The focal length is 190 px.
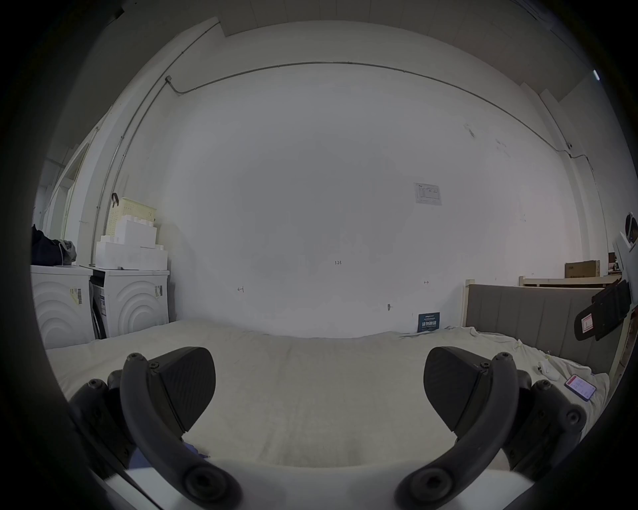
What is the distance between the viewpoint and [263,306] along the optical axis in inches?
46.05

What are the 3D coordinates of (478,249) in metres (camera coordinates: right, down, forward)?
(1.250, -0.051, 1.136)

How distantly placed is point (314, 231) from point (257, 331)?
762mm

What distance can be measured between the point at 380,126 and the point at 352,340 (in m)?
1.583

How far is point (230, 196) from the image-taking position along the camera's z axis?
4.098 ft

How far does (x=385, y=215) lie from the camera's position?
3.900 feet

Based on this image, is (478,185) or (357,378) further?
(478,185)

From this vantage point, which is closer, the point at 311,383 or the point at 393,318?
the point at 311,383

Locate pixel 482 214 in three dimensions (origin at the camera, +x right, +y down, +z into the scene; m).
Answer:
(1.352, -0.340, 1.153)

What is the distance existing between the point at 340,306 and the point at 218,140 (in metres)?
1.690

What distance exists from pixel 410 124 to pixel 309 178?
1.043 meters

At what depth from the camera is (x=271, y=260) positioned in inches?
47.07

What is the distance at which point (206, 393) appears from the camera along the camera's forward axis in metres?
0.062

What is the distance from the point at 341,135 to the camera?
1.251m

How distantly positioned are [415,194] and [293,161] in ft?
2.980

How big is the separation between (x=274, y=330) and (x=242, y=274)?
0.432 meters

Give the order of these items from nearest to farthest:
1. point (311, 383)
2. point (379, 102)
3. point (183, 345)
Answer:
point (311, 383), point (183, 345), point (379, 102)

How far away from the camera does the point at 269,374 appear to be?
591 millimetres

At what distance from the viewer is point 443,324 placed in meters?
1.104

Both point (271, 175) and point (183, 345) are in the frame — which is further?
point (271, 175)

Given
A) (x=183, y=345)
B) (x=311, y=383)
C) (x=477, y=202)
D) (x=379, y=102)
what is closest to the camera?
(x=311, y=383)

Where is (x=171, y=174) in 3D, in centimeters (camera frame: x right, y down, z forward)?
(-140.0, -76.7, 131.1)

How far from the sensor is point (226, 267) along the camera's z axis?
3.960 ft
